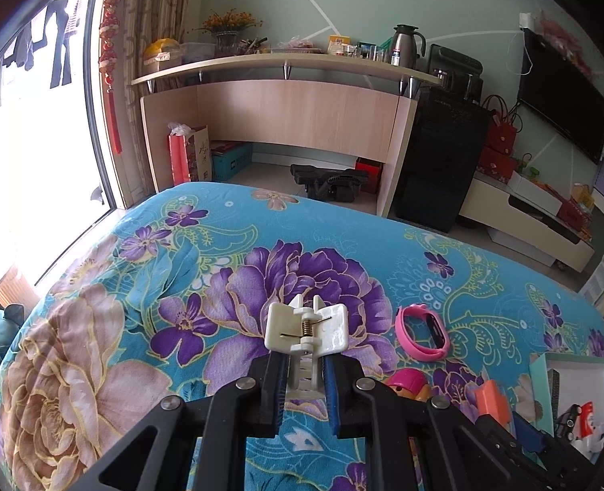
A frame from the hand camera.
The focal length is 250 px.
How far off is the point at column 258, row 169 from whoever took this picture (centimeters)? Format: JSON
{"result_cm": 156.0}

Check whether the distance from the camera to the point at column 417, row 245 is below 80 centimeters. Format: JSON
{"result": true}

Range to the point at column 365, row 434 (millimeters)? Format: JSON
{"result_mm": 56}

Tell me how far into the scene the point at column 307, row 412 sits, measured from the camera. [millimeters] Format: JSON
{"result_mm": 156}

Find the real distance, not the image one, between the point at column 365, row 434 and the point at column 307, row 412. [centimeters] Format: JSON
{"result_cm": 12.4}

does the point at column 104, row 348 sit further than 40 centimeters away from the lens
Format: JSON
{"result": false}

